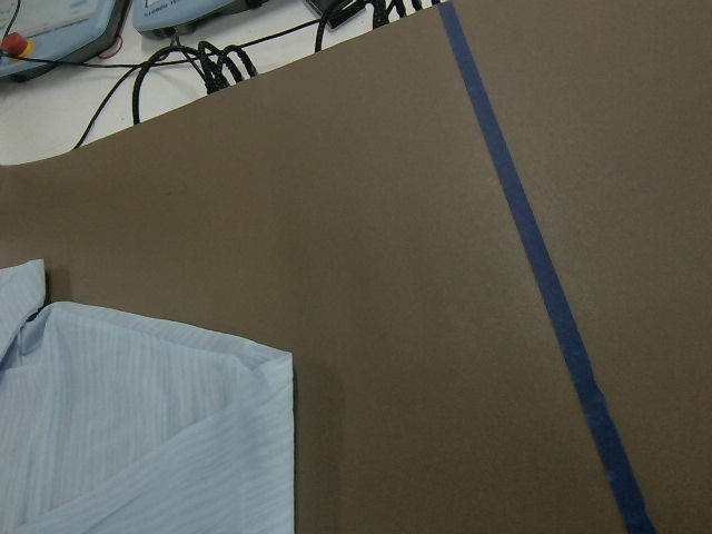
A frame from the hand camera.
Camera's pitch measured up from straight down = 31°
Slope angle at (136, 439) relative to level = 3°
